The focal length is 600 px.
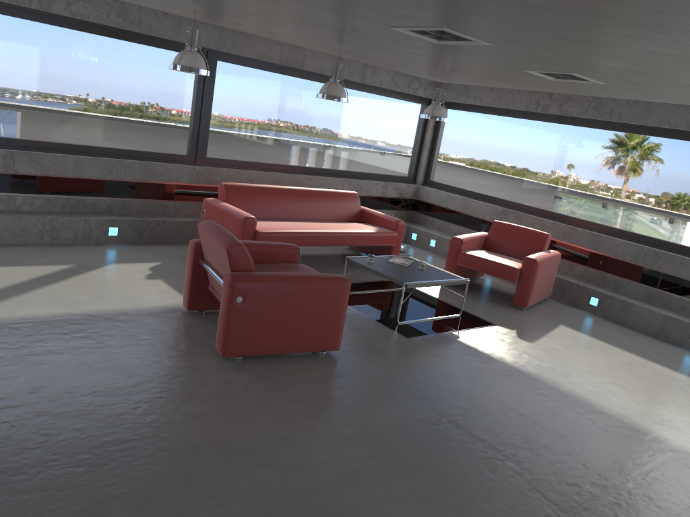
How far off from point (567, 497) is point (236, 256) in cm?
273

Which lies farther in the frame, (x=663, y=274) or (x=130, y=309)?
(x=663, y=274)

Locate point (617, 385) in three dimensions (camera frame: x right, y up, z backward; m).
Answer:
(2.47, -1.15, -5.41)

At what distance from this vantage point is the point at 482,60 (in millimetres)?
5559

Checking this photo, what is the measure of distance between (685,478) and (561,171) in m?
5.56

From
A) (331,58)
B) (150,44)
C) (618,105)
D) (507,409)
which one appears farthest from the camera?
(331,58)

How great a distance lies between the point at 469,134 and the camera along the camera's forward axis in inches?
393

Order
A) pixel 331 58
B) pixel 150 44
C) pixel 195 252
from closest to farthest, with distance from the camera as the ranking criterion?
pixel 195 252, pixel 150 44, pixel 331 58

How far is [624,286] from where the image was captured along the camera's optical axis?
7870 millimetres

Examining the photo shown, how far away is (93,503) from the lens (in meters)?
2.78

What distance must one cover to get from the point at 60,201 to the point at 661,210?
24.3ft

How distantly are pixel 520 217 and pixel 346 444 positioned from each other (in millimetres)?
6264

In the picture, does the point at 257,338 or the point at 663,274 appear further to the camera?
the point at 663,274

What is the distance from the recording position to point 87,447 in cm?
319

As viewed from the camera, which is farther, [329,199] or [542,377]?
[329,199]

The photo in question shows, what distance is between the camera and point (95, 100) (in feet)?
23.0

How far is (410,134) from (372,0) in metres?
6.78

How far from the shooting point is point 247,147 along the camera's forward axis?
27.7 ft

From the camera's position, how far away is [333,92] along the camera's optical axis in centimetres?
685

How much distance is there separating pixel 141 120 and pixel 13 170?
159cm

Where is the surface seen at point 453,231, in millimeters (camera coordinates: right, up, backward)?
(1828, 447, -10036)

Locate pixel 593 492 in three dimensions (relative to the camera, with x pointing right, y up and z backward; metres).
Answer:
(1.50, -1.41, -3.60)

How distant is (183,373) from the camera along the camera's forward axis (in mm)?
4197
